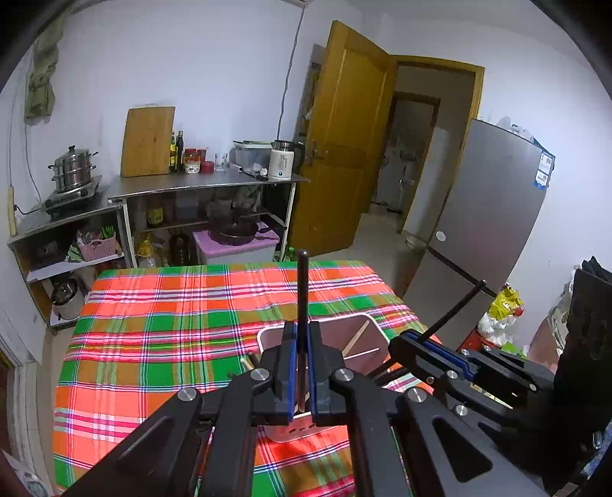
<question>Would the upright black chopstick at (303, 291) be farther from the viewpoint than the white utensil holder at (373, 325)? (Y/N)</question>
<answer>N</answer>
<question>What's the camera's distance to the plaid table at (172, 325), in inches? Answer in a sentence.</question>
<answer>The plaid table at (172, 325) is at a depth of 14 inches.</answer>
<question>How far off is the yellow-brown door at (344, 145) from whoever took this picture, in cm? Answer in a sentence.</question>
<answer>From the lens, the yellow-brown door at (344, 145) is about 161 centimetres away.</answer>
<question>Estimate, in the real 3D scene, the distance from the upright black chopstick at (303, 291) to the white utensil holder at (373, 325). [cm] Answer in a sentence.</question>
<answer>A straight line from the upright black chopstick at (303, 291) to the white utensil holder at (373, 325) would be 22 centimetres long.</answer>
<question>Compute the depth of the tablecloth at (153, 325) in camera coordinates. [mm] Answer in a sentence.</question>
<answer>The estimated depth of the tablecloth at (153, 325) from the camera is 353 millimetres.</answer>
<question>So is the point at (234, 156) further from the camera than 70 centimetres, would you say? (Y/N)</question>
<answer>Y</answer>
